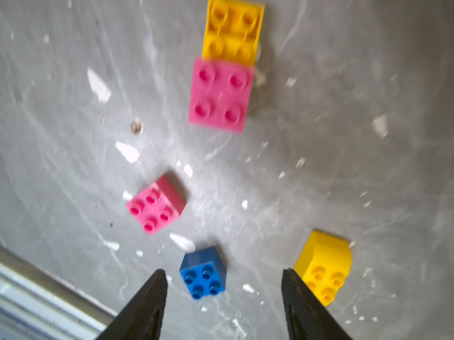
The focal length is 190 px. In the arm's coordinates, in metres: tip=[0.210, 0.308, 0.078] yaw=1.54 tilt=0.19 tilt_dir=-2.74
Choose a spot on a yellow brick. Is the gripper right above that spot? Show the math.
Yellow brick: at (323, 263)
Going straight down, the gripper lands at: (229, 206)
Error right in the image ≈ 0.077 m
Error up in the image ≈ -0.035 m
Image right, in the arm's axes = (cos(yaw), sin(yaw)) = (cos(1.54), sin(1.54)) = (0.031, 1.000)
Image up, in the arm's axes = (-sin(yaw), cos(yaw)) = (-1.000, 0.031)
Move = error right × image right + error up × image up = 0.077 × (0.031, 1.000) + (-0.035) × (-1.000, 0.031) = (0.037, 0.076) m
Goal = tip + move = (0.210, 0.308) + (0.037, 0.076) = (0.247, 0.384) m
Distance to move = √(0.037² + 0.076²) = 0.085 m
Lined up (within 0.02 m)? 0.085 ≥ 0.02, so no
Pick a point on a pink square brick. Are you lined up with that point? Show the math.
Pink square brick: at (221, 79)
Going straight down, the gripper lands at: (229, 206)
Error right in the image ≈ -0.004 m
Error up in the image ≈ 0.090 m
Image right, in the arm's axes = (cos(yaw), sin(yaw)) = (cos(1.54), sin(1.54)) = (0.031, 1.000)
Image up, in the arm's axes = (-sin(yaw), cos(yaw)) = (-1.000, 0.031)
Move = error right × image right + error up × image up = -0.004 × (0.031, 1.000) + 0.090 × (-1.000, 0.031) = (-0.090, -0.001) m
Goal = tip + move = (0.210, 0.308) + (-0.090, -0.001) = (0.120, 0.307) m
Distance to move = √((-0.090)² + (-0.001)²) = 0.090 m
Lined up (within 0.02 m)? 0.090 ≥ 0.02, so no
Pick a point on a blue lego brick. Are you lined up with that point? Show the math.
Blue lego brick: at (202, 271)
Going straight down, the gripper lands at: (229, 206)
Error right in the image ≈ -0.022 m
Error up in the image ≈ -0.049 m
Image right, in the arm's axes = (cos(yaw), sin(yaw)) = (cos(1.54), sin(1.54)) = (0.031, 1.000)
Image up, in the arm's axes = (-sin(yaw), cos(yaw)) = (-1.000, 0.031)
Move = error right × image right + error up × image up = -0.022 × (0.031, 1.000) + (-0.049) × (-1.000, 0.031) = (0.048, -0.024) m
Goal = tip + move = (0.210, 0.308) + (0.048, -0.024) = (0.258, 0.284) m
Distance to move = √(0.048² + (-0.024)²) = 0.054 m
Lined up (within 0.02 m)? 0.054 ≥ 0.02, so no
